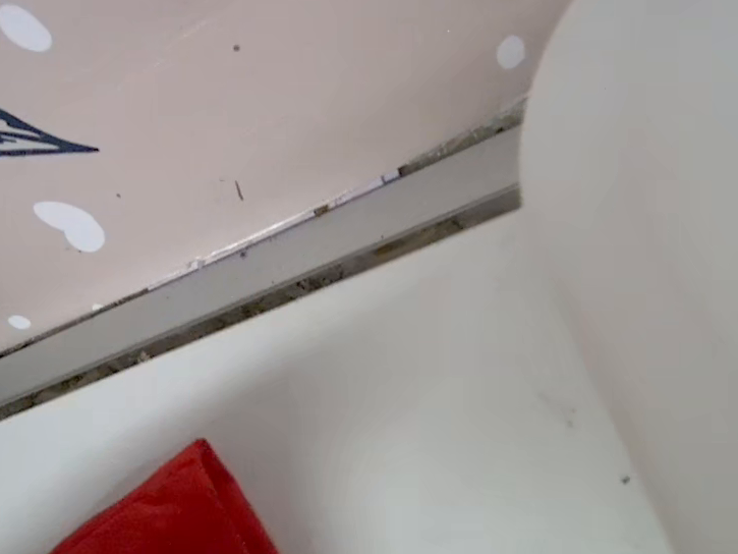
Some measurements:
[request] Next: pixel (185, 252) or pixel (393, 522), which is closer to the camera? Reply in plain English.
[reply] Pixel (393, 522) is the nearer one.
[request] Which is closer: pixel (546, 361), pixel (73, 147)? Reply in plain English.
[reply] Pretty sure it's pixel (546, 361).
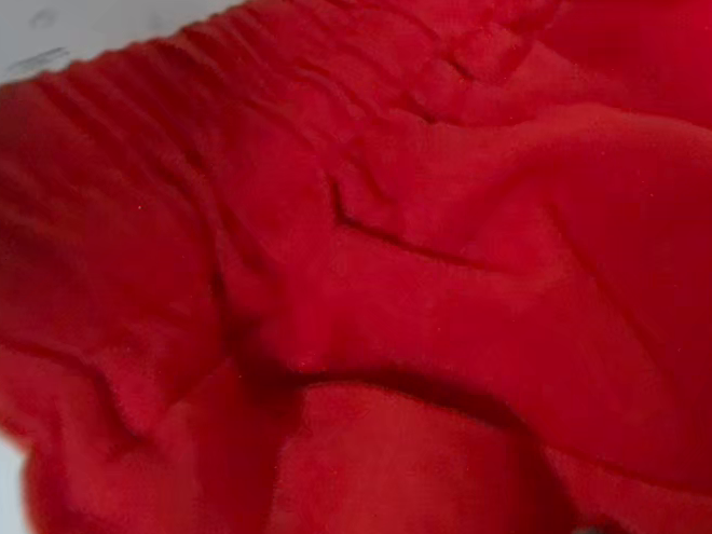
[request] Next: pixel (471, 245) or pixel (439, 525), which is closer to the camera? Reply in plain English.
[reply] Pixel (439, 525) is the nearer one.
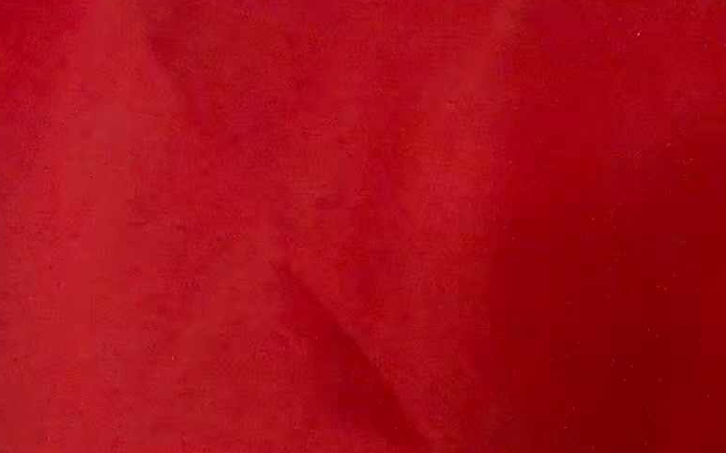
[request] Next: pixel (583, 176) or pixel (264, 222), which is closer to the camera? Reply in plain English.
[reply] Pixel (583, 176) is the nearer one.
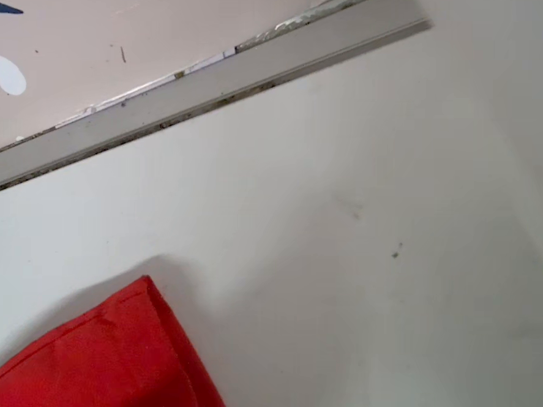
[request] Next: pixel (353, 166) or pixel (145, 97), which is closer to the camera? Reply in plain English.
[reply] Pixel (353, 166) is the nearer one.
